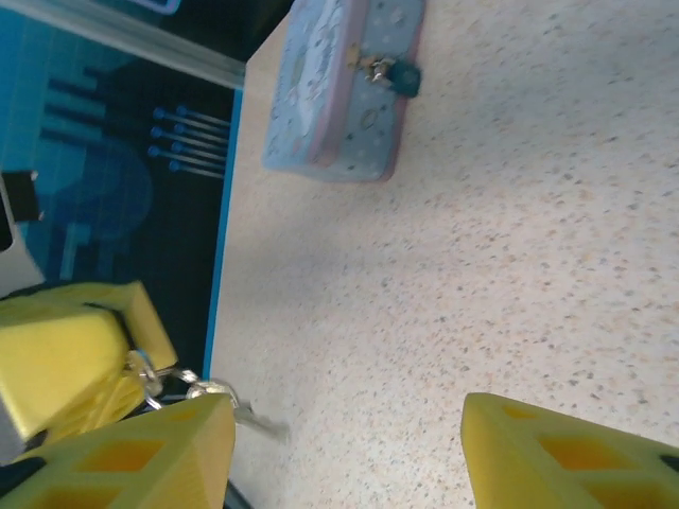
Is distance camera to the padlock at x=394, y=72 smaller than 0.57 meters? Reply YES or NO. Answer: YES
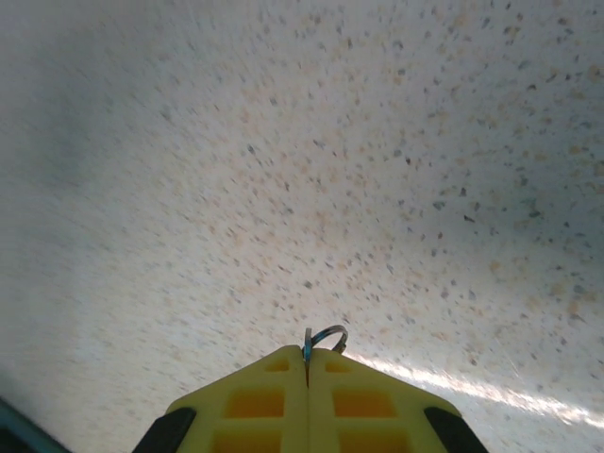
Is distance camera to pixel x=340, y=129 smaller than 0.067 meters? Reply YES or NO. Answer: NO
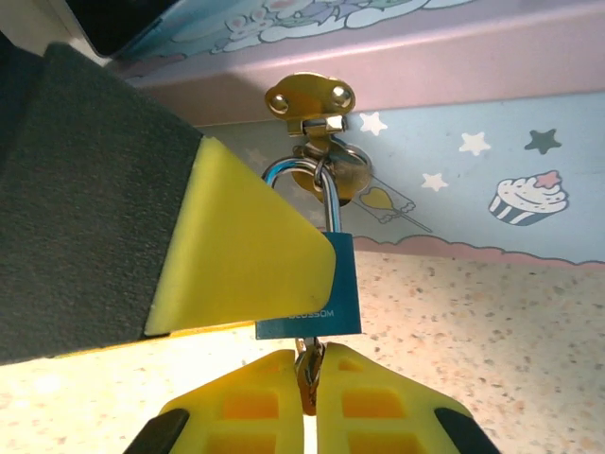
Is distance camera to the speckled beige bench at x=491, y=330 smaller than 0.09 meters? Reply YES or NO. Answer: NO
